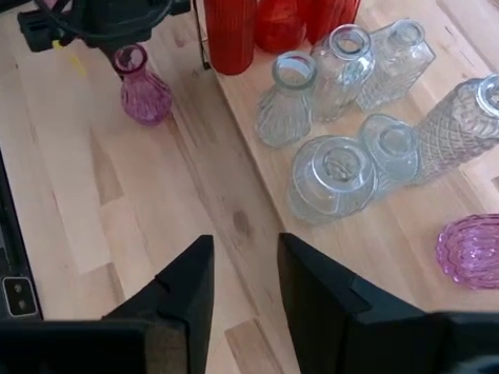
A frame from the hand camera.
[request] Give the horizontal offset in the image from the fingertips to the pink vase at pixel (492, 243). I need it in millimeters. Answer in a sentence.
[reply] To line the gripper up with the pink vase at pixel (492, 243), it needs to move 223 millimeters right.
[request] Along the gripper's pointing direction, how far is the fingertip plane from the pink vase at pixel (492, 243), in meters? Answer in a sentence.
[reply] Measured along the approach axis, the fingertips are short of the pink vase at pixel (492, 243) by 0.155 meters.
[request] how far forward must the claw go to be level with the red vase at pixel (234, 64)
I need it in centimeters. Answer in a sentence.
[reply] Projected onto the approach axis, the distance from the fingertips to the red vase at pixel (234, 64) comes to 32.1 centimeters.
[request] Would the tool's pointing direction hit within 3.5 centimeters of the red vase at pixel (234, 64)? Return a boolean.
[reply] false
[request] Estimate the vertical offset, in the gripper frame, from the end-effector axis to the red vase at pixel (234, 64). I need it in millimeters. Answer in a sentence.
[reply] The up/down move of the end effector in its own frame that lines it up with the red vase at pixel (234, 64) is 52 millimeters up.
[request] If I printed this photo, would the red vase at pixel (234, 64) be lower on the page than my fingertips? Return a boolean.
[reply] False.
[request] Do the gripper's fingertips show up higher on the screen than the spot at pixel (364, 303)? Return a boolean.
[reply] True.
